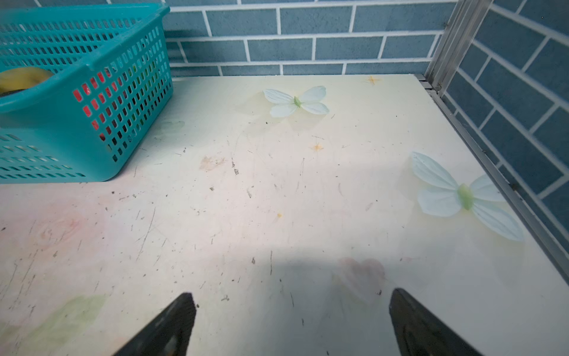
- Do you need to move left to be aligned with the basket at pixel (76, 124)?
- yes
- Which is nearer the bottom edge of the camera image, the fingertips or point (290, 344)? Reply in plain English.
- Point (290, 344) is closer to the bottom edge than the fingertips.
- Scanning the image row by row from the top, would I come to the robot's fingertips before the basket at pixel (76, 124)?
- No.
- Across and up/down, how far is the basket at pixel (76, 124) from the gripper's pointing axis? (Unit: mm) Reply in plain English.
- To center the basket at pixel (76, 124) on the tool axis, the gripper moves 183 millimeters left and 54 millimeters up.
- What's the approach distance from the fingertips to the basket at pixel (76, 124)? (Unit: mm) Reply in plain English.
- Along the gripper's pointing direction, the basket at pixel (76, 124) lies ahead of the fingertips by 118 millimeters.
